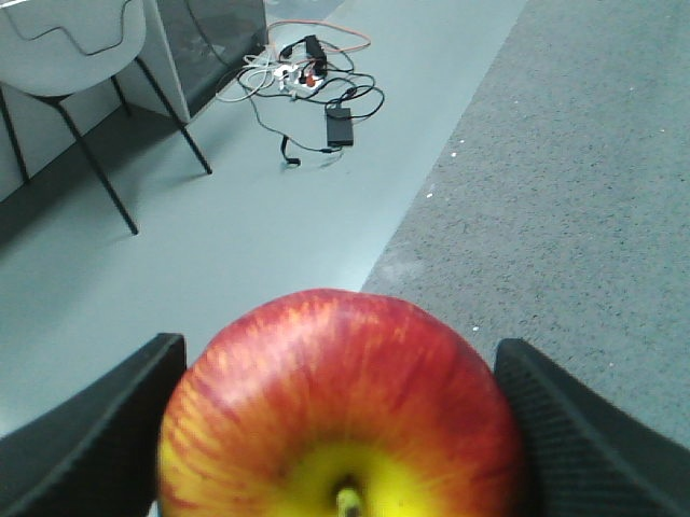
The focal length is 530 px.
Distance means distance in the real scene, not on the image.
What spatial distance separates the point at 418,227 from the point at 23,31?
3.812 ft

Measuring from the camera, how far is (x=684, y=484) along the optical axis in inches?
2.52

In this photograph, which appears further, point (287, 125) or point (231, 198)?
point (287, 125)

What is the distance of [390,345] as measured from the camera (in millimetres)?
97

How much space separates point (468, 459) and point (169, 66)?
2.070 m

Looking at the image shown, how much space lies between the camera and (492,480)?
0.089 m

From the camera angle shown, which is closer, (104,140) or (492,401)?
(492,401)

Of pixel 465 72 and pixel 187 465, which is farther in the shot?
pixel 465 72

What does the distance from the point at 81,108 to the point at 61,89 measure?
610mm

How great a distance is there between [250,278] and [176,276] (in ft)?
0.768

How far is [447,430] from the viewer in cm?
9.2

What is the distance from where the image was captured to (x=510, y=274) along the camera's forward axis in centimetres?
60.4

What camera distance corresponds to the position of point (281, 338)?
98 mm

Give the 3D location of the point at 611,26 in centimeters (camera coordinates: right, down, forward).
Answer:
(47.2, -37.8, 94.3)

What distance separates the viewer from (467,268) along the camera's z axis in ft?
1.998

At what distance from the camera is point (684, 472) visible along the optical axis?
67 mm

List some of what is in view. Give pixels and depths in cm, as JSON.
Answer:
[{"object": "apple", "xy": [345, 430], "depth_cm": 9.1}]

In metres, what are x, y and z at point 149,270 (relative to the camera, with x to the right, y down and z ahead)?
(-0.610, 0.094, 1.692)
